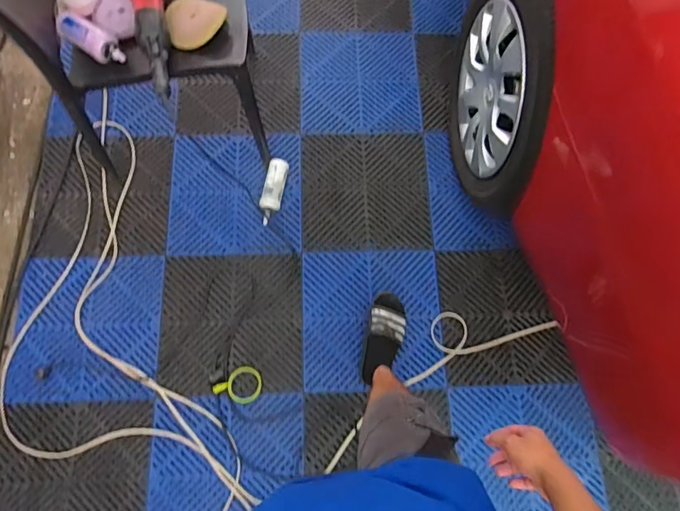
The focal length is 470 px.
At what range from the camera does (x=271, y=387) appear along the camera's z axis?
4.217 ft

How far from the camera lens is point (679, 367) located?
2.260ft

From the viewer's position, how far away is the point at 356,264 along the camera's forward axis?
139.2cm

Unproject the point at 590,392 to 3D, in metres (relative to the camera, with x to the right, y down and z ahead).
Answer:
(0.487, 0.267, 0.923)

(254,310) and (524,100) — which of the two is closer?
(524,100)

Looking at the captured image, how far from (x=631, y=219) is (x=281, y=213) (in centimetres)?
93.5

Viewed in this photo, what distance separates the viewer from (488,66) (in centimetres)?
117.8

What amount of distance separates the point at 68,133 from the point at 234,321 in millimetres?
795

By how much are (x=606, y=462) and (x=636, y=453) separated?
18.00 inches

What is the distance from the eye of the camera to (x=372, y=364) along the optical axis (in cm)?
123.0

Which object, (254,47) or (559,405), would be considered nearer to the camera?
(559,405)

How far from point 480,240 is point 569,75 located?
0.669 metres

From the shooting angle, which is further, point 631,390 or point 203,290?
point 203,290

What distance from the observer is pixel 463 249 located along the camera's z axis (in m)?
1.425

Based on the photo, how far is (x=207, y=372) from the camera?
1285mm

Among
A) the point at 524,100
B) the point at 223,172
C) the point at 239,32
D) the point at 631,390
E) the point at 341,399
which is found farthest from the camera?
the point at 223,172

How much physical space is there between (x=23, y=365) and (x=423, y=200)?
1.213 meters

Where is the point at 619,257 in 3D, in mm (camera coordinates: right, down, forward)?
(447, 4, 760)

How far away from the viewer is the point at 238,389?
1.277m

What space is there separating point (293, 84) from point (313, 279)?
26.37 inches

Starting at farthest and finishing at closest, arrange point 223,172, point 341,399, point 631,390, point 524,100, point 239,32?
point 223,172
point 341,399
point 239,32
point 524,100
point 631,390

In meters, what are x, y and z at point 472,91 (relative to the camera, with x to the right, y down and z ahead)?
(0.367, -0.451, 1.309)

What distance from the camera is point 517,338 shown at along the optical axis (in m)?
1.343
